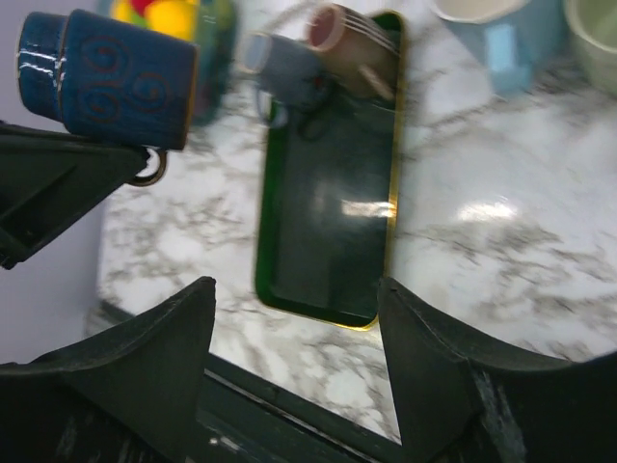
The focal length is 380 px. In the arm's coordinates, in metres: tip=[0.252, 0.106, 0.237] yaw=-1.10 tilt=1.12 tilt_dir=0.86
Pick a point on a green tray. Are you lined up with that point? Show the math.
Green tray: at (331, 178)
Going straight down, the gripper lands at: (470, 277)
Error right in the image ~ -0.143 m
Error up in the image ~ 0.111 m
Image right, in the arm's axes = (cos(yaw), sin(yaw)) = (cos(-1.10), sin(-1.10)) = (0.454, -0.891)
Image up, in the arm's axes = (-sin(yaw), cos(yaw)) = (0.891, 0.454)
Move = error right * image right + error up * image up = -0.143 * (0.454, -0.891) + 0.111 * (0.891, 0.454) = (0.034, 0.178) m
Goal = tip + move = (0.252, 0.106) + (0.034, 0.178) = (0.286, 0.284) m
Distance to move = sqrt(0.034**2 + 0.178**2) = 0.181 m
Lined up (within 0.02 m)? 0.181 >= 0.02, so no
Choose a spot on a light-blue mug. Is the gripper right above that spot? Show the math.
Light-blue mug: at (513, 36)
Going straight down, the gripper lands at: (470, 277)
Error right in the image ~ 0.063 m
Error up in the image ~ 0.144 m
Image right, in the arm's axes = (cos(yaw), sin(yaw)) = (cos(-1.10), sin(-1.10)) = (0.454, -0.891)
Image up, in the arm's axes = (-sin(yaw), cos(yaw)) = (0.891, 0.454)
Move = error right * image right + error up * image up = 0.063 * (0.454, -0.891) + 0.144 * (0.891, 0.454) = (0.157, 0.009) m
Goal = tip + move = (0.252, 0.106) + (0.157, 0.009) = (0.409, 0.115) m
Distance to move = sqrt(0.157**2 + 0.009**2) = 0.157 m
Lined up (within 0.02 m)? 0.157 >= 0.02, so no
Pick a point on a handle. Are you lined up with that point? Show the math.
Handle: at (508, 65)
Going straight down, the gripper lands at: (470, 277)
Error right in the image ~ 0.060 m
Error up in the image ~ 0.127 m
Image right, in the arm's axes = (cos(yaw), sin(yaw)) = (cos(-1.10), sin(-1.10)) = (0.454, -0.891)
Image up, in the arm's axes = (-sin(yaw), cos(yaw)) = (0.891, 0.454)
Move = error right * image right + error up * image up = 0.060 * (0.454, -0.891) + 0.127 * (0.891, 0.454) = (0.140, 0.004) m
Goal = tip + move = (0.252, 0.106) + (0.140, 0.004) = (0.392, 0.110) m
Distance to move = sqrt(0.140**2 + 0.004**2) = 0.140 m
Lined up (within 0.02 m)? 0.140 >= 0.02, so no
